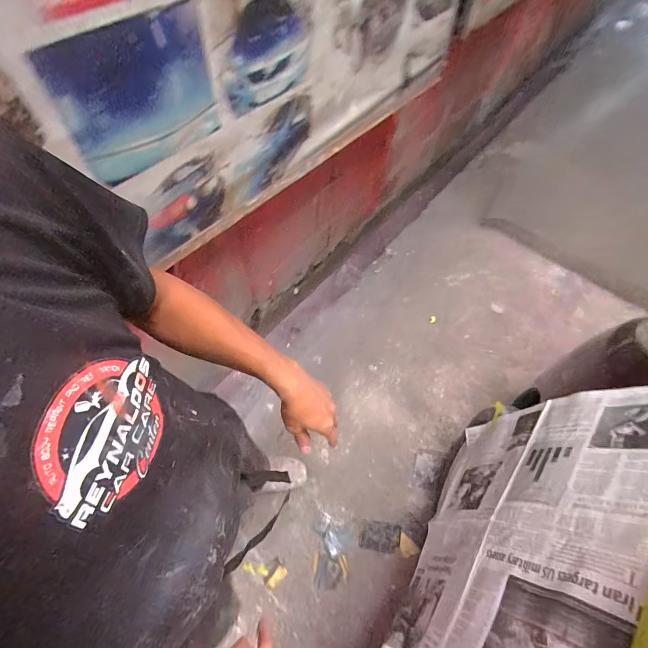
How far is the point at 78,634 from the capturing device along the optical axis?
18.8 cm

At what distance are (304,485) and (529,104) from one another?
2371 mm

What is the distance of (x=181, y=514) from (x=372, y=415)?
119.4 centimetres

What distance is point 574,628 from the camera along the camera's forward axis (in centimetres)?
38.9

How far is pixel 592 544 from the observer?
442 millimetres

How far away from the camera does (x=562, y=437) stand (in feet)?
2.066

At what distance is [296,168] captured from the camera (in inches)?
37.56

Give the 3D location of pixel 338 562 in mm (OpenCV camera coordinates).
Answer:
(49, 786, 1132)

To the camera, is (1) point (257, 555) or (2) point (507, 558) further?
(1) point (257, 555)

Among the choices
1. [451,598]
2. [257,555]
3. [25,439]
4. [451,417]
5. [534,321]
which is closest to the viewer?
[25,439]

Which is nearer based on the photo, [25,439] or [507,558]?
[25,439]

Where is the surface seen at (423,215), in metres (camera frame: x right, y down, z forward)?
(0.591, -0.649, 2.045)

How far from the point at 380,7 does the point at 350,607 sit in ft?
5.439

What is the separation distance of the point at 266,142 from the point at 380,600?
137.1 centimetres

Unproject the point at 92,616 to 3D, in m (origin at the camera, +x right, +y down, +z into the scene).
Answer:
(-0.130, 0.165, 0.193)

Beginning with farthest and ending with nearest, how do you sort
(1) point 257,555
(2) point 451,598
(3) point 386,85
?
(1) point 257,555, (3) point 386,85, (2) point 451,598

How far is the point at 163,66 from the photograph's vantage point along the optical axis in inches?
20.55

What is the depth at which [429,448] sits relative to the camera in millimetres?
1315

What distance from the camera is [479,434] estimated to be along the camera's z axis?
3.174 ft

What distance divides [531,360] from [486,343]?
228 millimetres

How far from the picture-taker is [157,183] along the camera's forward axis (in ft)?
2.126

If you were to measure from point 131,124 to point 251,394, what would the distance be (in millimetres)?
1069

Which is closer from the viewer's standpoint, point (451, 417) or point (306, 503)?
point (306, 503)
